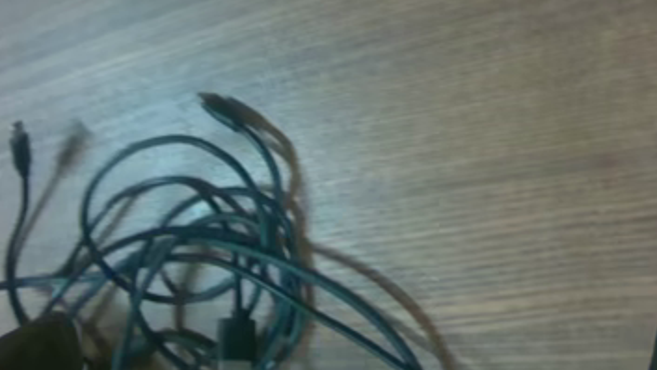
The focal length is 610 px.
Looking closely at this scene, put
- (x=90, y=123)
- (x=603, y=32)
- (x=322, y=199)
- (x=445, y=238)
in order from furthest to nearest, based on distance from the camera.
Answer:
1. (x=90, y=123)
2. (x=322, y=199)
3. (x=445, y=238)
4. (x=603, y=32)

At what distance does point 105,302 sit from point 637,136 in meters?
0.238

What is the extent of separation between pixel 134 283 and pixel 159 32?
113mm

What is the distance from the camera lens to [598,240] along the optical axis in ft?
0.652

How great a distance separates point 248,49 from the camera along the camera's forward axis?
25.7cm

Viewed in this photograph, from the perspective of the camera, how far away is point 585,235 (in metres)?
0.200

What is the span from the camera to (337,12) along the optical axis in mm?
239

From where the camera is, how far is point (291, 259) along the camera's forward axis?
0.245 meters

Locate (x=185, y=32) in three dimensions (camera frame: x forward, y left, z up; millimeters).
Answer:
(272, 64, 69)

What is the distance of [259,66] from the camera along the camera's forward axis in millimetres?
255

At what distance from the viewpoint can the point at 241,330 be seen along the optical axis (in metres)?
0.252

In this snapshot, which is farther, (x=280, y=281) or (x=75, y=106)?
(x=75, y=106)

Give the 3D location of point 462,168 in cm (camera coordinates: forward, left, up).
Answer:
(21.8, -4.9, 0.6)

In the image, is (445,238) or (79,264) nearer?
(445,238)

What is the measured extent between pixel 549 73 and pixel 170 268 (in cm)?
18.0

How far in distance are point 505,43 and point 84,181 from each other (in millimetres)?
206

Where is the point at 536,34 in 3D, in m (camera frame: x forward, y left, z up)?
(0.205, -0.074, 0.053)

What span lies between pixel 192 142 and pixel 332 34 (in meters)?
0.079

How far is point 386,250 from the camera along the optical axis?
0.761ft

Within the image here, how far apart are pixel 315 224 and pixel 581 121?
0.355 ft

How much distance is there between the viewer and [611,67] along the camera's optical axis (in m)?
0.195

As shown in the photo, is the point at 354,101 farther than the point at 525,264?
Yes

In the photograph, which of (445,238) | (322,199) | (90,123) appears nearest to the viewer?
(445,238)
